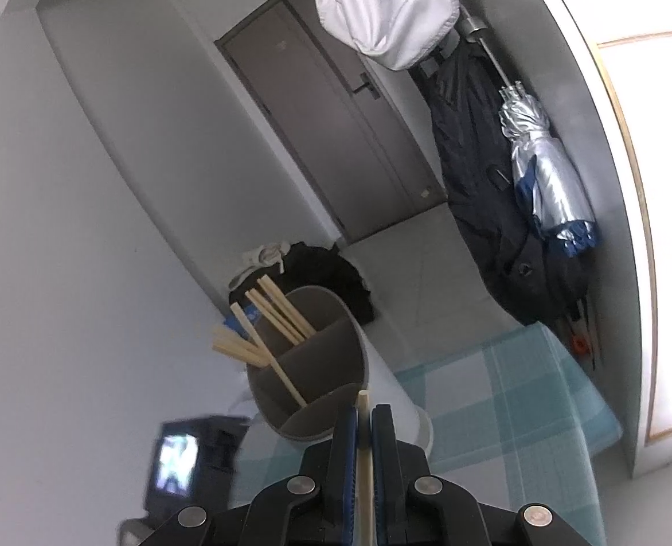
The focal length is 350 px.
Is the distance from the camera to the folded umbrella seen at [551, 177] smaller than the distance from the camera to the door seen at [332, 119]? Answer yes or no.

Yes.

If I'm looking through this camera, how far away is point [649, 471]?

369 mm.

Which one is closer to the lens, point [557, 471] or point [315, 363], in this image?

Point [557, 471].

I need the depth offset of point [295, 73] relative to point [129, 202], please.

985 mm.

